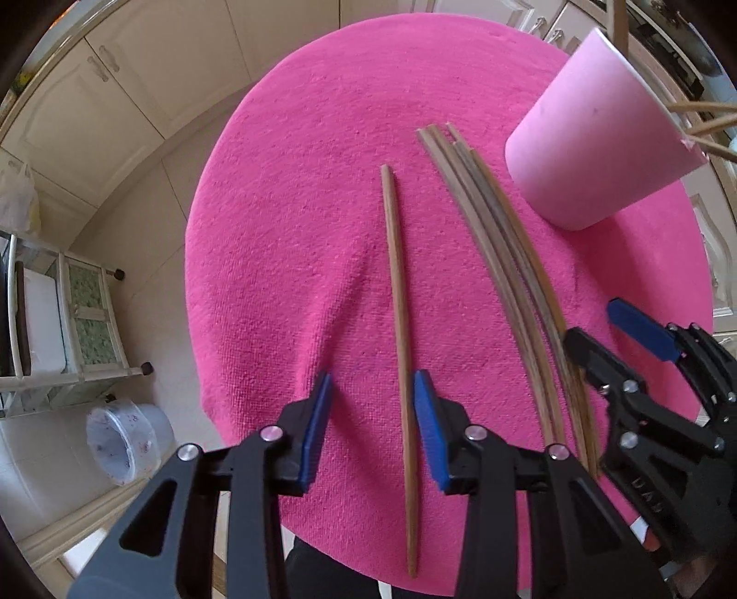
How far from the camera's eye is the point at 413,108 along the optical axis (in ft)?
0.447

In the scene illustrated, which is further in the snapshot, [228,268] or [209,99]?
[209,99]

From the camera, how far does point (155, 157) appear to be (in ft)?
2.451

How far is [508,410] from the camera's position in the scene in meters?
0.120

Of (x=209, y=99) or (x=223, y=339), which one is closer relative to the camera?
(x=223, y=339)

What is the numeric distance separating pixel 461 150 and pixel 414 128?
1.15 inches

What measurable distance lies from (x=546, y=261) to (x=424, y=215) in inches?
2.85

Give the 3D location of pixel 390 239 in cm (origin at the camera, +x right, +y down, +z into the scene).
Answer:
(0.9, -3.0, 12.4)

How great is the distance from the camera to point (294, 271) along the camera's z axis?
0.397 ft

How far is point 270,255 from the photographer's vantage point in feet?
0.397

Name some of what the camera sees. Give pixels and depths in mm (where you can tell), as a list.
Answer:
- round pink table [286,221]: 123 mm
- pink cup [599,148]
- white rack [60,323]
- single wooden chopstick [400,295]: 121 mm
- plastic bin [125,443]

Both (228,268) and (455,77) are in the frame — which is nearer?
(228,268)

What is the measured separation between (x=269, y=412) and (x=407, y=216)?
0.109 m

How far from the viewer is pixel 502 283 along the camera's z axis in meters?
0.124

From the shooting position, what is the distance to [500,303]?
126 mm

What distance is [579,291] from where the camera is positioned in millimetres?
130

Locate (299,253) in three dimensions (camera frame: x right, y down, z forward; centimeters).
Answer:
(-3.2, -2.4, 12.2)

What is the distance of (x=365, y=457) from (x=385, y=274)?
0.082m
